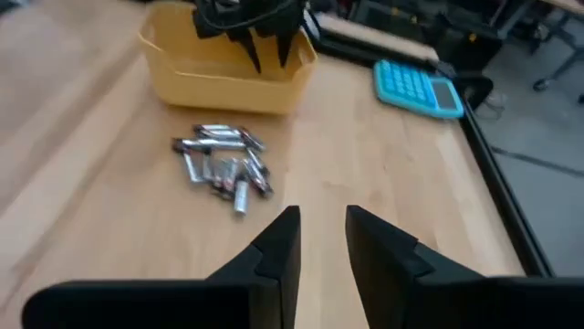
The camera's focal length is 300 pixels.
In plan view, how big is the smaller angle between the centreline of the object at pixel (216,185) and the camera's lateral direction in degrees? 89
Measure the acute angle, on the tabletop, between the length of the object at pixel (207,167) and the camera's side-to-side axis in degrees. 79
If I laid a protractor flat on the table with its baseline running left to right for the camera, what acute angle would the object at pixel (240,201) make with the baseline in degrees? 88
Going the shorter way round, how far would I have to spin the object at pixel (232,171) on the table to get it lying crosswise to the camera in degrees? 89
